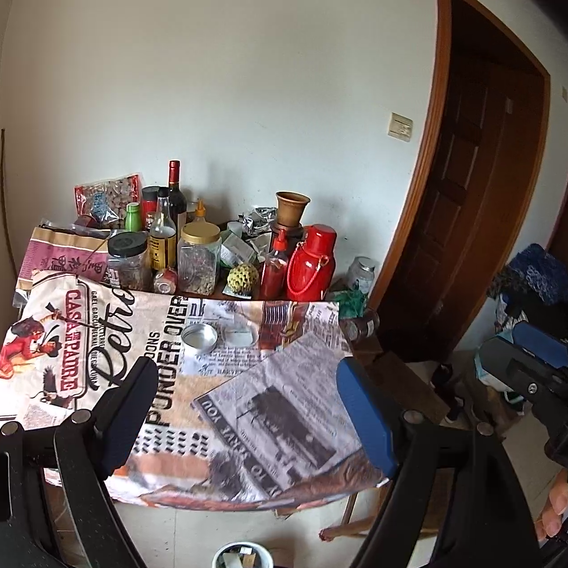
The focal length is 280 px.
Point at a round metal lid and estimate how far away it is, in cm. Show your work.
Position in the image: (200, 335)
Opposite edges: (182, 343), (217, 334)
Apparent size = √((217 - 182)² + (343 - 334)²) = 36 px
Real size ≈ 7.3 cm
Depth = focal length × real size / apparent size = 280 × 7.3 / 36 = 56.8 cm
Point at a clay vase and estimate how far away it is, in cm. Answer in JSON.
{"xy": [291, 208], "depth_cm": 62.6}
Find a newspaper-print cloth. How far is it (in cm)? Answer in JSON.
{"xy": [165, 394], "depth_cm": 42.9}
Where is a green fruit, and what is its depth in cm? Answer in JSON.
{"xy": [244, 278], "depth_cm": 64.8}
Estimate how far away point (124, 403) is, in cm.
8.1
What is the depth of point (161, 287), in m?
0.622
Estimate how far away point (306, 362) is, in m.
0.525
